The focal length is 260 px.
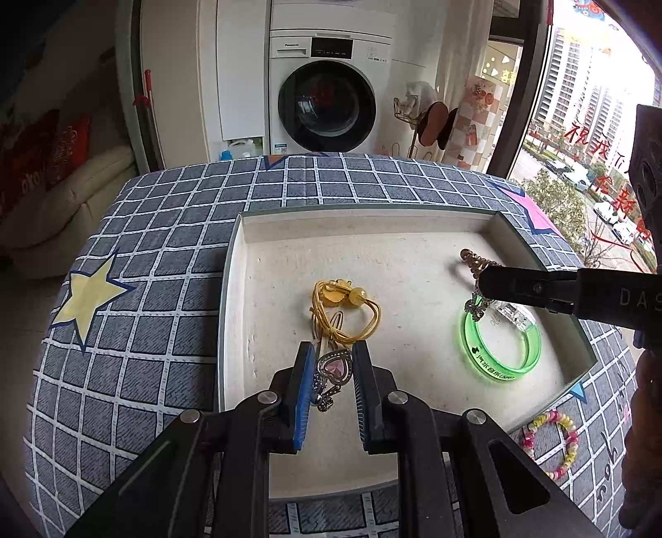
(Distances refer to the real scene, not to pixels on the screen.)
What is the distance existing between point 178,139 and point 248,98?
1.485 ft

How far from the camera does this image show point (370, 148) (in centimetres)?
128.0

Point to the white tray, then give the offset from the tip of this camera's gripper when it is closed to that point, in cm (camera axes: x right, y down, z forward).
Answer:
(237, 265), offset (-7.4, -4.9, 5.7)

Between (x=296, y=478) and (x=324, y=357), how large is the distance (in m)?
0.077

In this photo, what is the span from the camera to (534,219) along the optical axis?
0.334 metres

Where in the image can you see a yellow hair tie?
(346,306)

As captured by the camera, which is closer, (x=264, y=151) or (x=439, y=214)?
(x=439, y=214)

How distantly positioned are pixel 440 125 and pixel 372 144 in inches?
16.89

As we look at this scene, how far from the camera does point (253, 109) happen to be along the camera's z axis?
1044mm

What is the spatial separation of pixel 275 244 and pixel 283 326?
0.283 ft

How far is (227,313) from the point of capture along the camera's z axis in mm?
149

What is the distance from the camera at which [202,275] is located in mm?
204

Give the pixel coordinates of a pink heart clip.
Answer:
(332, 370)

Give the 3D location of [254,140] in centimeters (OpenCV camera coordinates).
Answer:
(-43.4, -78.2, 119.6)

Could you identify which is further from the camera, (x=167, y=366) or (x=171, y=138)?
(x=171, y=138)

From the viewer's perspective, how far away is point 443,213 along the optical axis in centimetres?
24.7

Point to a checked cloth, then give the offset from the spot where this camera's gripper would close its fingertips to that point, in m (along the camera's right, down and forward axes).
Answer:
(166,232), offset (-0.190, -0.092, 0.110)

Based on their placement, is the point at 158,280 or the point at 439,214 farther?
the point at 439,214

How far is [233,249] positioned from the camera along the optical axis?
0.181 metres

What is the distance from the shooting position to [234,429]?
0.202 feet

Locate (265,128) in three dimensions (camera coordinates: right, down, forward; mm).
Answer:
(-361, -821, 1140)
